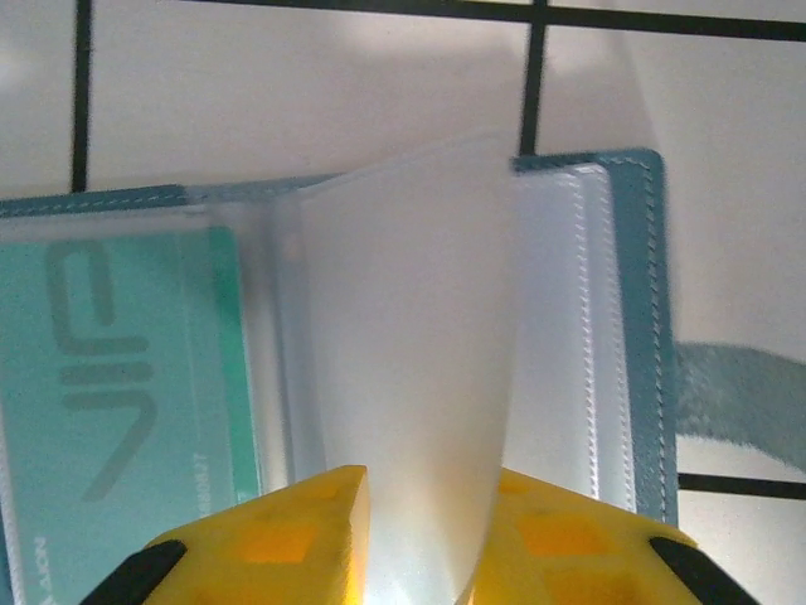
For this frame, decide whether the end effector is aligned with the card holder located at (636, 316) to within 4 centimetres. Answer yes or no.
No

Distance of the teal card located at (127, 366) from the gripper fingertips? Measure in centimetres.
The fingertips are 6.6 centimetres from the teal card located at (127, 366).

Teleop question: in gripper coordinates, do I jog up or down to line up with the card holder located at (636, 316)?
In the gripper frame, pointing straight at the card holder located at (636, 316) requires the gripper to move up.

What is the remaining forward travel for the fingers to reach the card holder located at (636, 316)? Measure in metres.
Looks like 0.029 metres.

